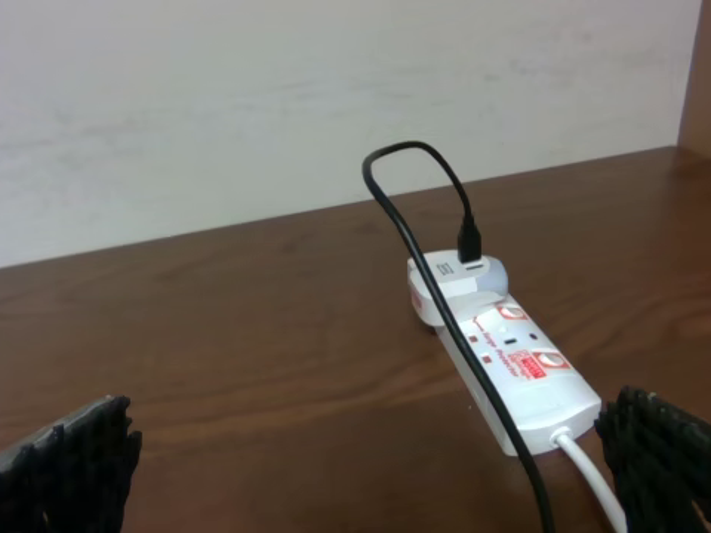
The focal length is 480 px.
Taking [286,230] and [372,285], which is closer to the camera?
[372,285]

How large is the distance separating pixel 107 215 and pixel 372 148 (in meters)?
0.334

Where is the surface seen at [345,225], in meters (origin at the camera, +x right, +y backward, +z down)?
(-0.011, -0.573, -0.048)

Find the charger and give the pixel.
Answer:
(437, 289)

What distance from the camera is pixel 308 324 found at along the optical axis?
16.20 inches

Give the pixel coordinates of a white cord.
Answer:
(596, 477)

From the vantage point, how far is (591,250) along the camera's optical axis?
464 millimetres

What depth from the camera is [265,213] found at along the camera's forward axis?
616 mm

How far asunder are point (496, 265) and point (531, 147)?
0.348 metres

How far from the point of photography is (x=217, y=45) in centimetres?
51.6

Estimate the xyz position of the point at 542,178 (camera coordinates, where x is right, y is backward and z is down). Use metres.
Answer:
(0.248, -0.635, -0.117)

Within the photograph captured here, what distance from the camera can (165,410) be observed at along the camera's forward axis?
0.344 metres

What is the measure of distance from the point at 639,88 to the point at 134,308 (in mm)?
670

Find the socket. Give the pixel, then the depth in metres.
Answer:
[511,353], 0.318 metres

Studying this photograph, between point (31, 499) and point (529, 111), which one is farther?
point (529, 111)

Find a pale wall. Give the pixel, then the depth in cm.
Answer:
(258,104), 55.2 cm

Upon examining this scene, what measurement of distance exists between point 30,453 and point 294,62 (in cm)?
53.2

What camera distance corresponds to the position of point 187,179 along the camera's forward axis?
578 mm

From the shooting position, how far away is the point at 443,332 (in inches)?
14.05

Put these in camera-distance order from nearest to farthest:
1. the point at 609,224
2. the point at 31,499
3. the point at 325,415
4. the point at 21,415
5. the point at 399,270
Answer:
the point at 31,499 → the point at 325,415 → the point at 21,415 → the point at 399,270 → the point at 609,224

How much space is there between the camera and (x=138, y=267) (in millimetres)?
545
